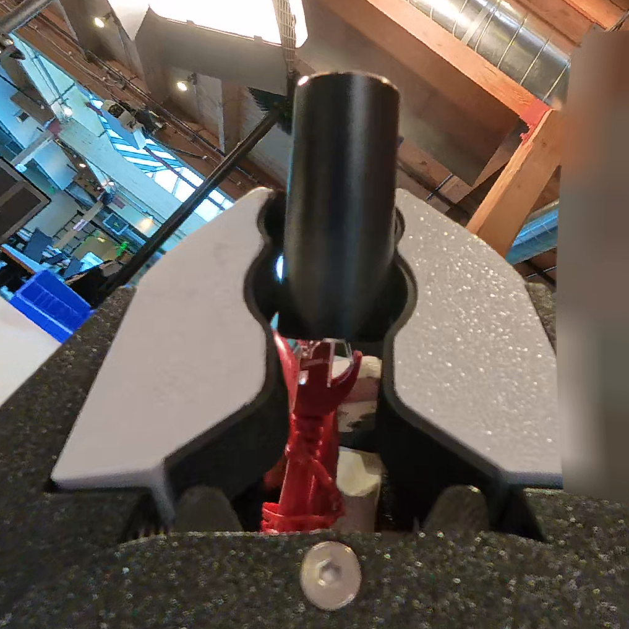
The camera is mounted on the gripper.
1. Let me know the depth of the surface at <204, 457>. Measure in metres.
Estimated at 0.070 m.
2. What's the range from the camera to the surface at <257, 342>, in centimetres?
It's about 8.3 cm away.
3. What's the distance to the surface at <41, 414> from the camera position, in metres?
I'd say 0.074 m.
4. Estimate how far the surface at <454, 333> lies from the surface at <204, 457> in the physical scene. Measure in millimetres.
My estimate is 43 mm.
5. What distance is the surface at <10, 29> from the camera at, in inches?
Estimated at 24.8 in.
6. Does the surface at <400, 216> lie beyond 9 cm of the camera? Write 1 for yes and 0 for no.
1
